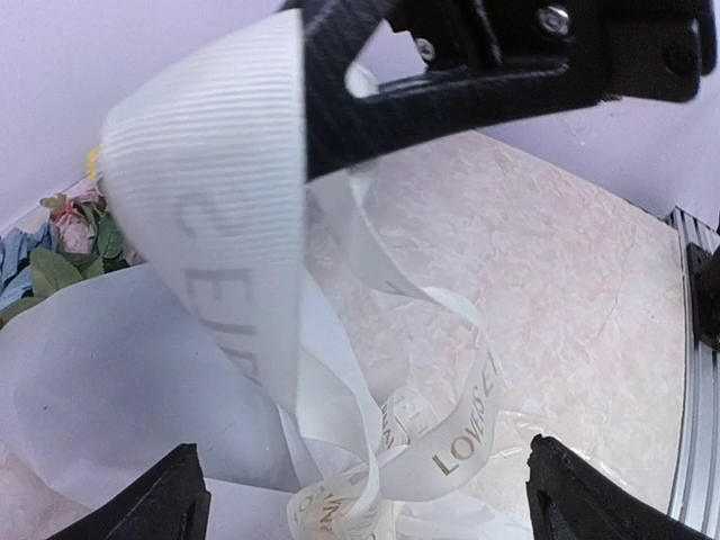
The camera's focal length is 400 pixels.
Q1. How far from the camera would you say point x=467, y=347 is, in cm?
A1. About 30.1 cm.

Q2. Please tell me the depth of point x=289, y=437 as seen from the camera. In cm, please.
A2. About 18.1 cm.

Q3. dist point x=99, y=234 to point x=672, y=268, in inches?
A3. About 24.8 in.

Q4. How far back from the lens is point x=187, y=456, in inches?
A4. About 3.4 in.

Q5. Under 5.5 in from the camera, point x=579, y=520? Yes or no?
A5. Yes.

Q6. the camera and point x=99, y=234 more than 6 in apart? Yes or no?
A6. Yes.

